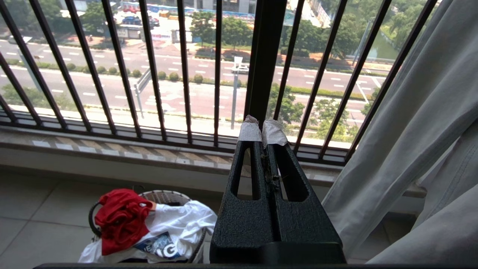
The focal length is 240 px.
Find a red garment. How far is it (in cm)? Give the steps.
Position in the image: (120, 217)
Edges: (118, 189), (130, 246)
Size in pixels = sqrt((130 - 118)**2 + (246 - 189)**2) = 58 px
Actual size ~ 20.7 cm
Distance = focal length * actual size / size in pixels = 240 * 20.7 / 58 = 85.7 cm
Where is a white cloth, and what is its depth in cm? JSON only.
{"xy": [176, 223], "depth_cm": 85.5}
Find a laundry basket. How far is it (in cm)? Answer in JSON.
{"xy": [171, 198], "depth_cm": 97.8}
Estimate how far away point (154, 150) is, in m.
1.197
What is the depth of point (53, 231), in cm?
115.7
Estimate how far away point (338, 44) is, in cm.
83.2
